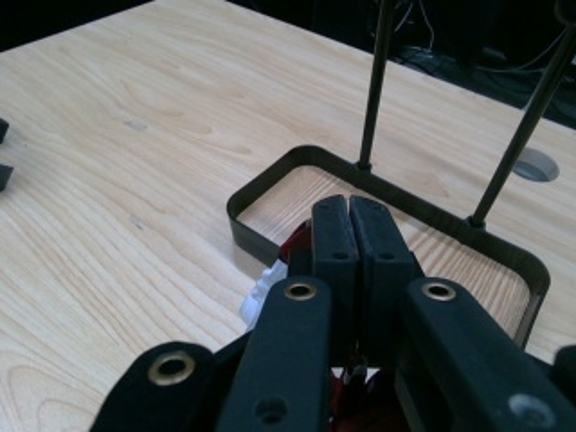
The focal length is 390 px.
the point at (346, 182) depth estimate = 31.1 cm
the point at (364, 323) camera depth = 8.2 cm
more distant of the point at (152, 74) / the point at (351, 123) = the point at (152, 74)
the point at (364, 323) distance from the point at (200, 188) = 26.0 cm
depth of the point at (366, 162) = 29.0 cm
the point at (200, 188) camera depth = 32.3 cm
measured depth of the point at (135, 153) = 35.2 cm
